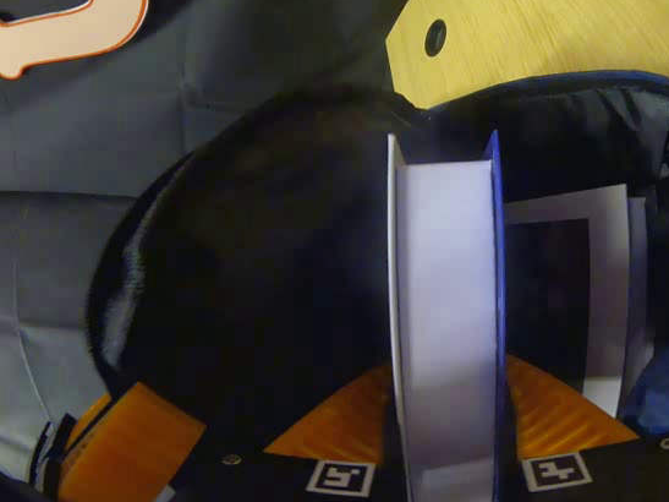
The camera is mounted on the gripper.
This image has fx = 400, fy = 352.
Point [109, 142] or point [631, 142], which one's closer?
The nearer one is point [631, 142].

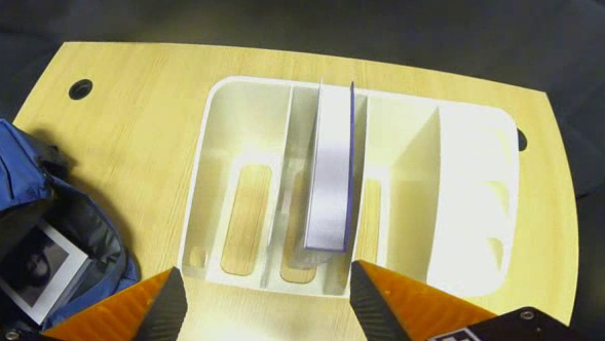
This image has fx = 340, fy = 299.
Point [484, 50] or point [29, 312], which one's closer?
The nearer one is point [29, 312].

